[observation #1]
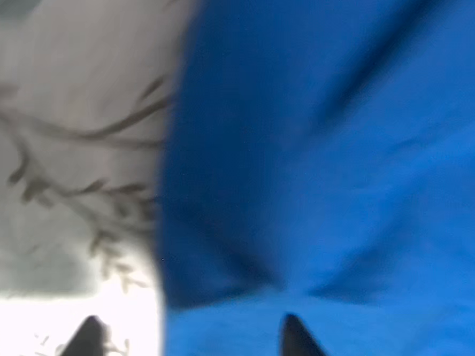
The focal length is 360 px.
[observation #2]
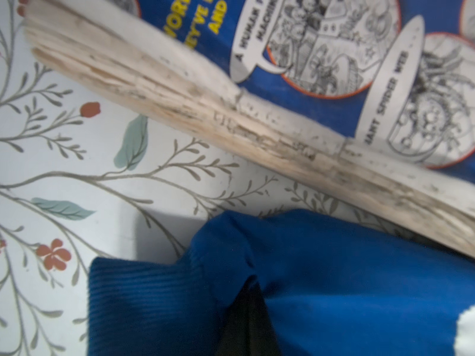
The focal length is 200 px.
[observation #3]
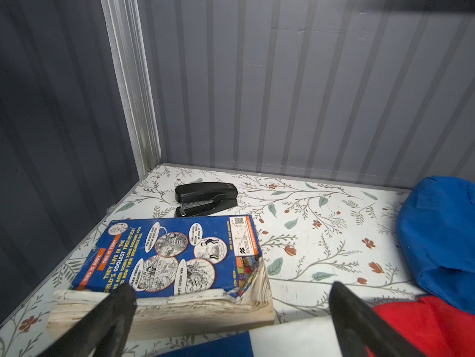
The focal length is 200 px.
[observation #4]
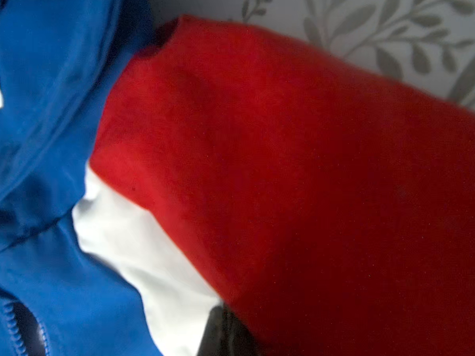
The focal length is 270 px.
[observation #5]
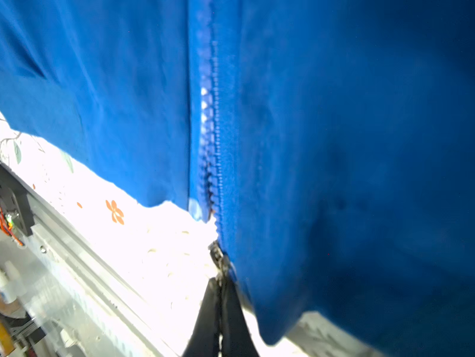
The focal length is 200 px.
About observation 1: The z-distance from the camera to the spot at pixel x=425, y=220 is 11.9 cm.
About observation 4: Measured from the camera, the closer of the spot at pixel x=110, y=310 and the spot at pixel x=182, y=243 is the spot at pixel x=182, y=243.
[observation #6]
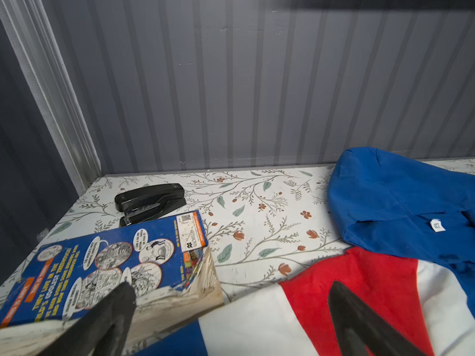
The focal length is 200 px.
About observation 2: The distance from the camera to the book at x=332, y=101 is 6.1 cm.
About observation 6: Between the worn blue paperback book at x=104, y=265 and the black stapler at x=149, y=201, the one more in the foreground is the worn blue paperback book.
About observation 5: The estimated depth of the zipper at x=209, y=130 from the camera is 6.6 cm.
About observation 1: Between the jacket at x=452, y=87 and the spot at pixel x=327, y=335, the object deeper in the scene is the spot at pixel x=327, y=335.
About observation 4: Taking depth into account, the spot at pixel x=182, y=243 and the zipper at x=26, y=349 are 10.8 cm apart.
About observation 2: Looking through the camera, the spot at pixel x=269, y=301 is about 9.0 cm away.
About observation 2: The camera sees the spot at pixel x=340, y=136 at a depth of 6.0 cm.
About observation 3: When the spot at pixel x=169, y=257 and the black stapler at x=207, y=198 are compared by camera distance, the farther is the black stapler at x=207, y=198.
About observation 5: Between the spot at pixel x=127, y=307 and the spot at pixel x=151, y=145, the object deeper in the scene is the spot at pixel x=127, y=307.
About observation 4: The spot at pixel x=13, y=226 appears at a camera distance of 9.4 cm.
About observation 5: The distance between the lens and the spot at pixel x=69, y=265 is 20.5 cm.
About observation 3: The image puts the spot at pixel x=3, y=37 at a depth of 20.1 cm.
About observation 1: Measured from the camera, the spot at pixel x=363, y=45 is 8.7 cm away.
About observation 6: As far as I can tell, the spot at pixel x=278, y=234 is 29.1 cm from the camera.
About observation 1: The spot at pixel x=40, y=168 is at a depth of 8.7 cm.
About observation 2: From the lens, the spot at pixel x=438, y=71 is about 5.9 cm away.
